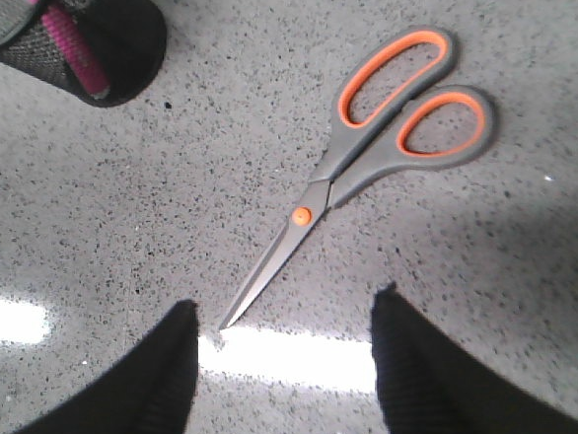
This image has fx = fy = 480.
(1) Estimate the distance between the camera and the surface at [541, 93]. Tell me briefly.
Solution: Roughly 9.4 inches from the viewpoint.
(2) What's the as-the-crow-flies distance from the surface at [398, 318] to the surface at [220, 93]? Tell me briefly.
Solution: Roughly 9.1 inches in a straight line.
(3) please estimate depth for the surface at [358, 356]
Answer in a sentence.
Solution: It's about 10.0 inches away.
